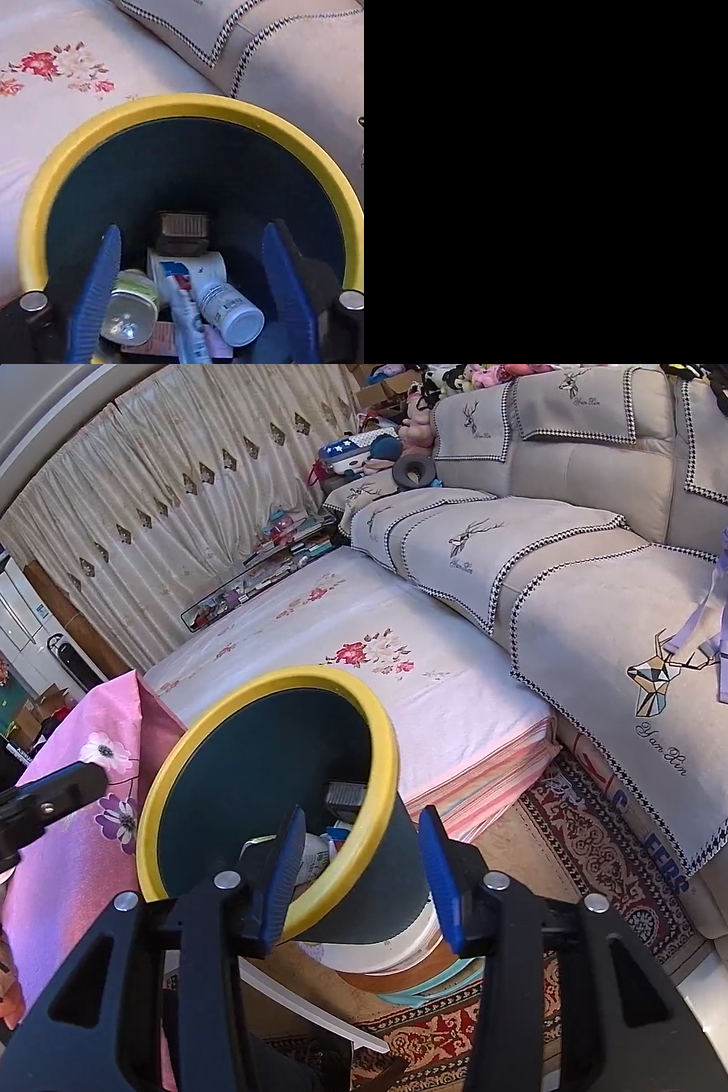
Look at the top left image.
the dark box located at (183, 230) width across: 53 millimeters
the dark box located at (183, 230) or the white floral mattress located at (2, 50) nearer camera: the dark box
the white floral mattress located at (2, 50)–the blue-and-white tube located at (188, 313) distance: 1085 millimeters
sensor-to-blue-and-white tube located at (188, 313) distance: 357 millimeters
